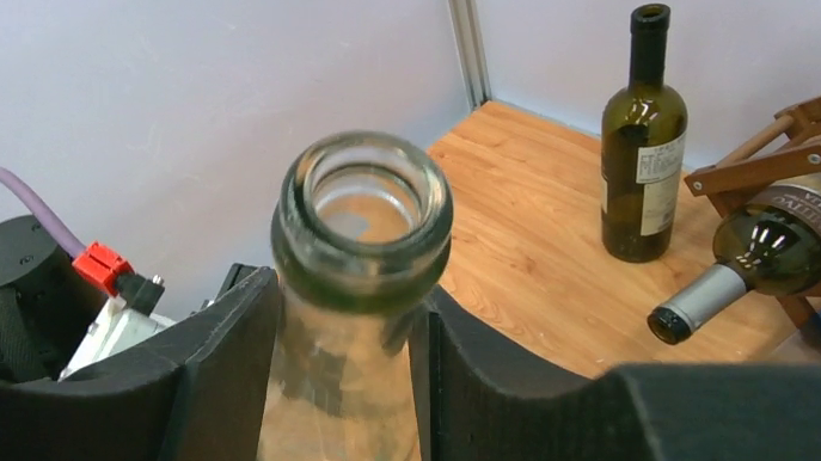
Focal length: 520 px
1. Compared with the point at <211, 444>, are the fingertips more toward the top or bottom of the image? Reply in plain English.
The fingertips are nearer the top of the image than the point at <211, 444>.
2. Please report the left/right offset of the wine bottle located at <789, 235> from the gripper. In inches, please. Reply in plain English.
Measured left/right from the fingertips, the wine bottle located at <789, 235> sits 12.5in to the right.
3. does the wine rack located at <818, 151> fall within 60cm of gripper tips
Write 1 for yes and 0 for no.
1
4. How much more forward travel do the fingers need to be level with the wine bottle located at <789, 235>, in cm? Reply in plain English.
Along the tool axis, the wine bottle located at <789, 235> sits beyond the tool tip by 14.8cm.
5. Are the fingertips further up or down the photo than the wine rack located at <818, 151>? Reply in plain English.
In the photo, the fingertips appear further down.
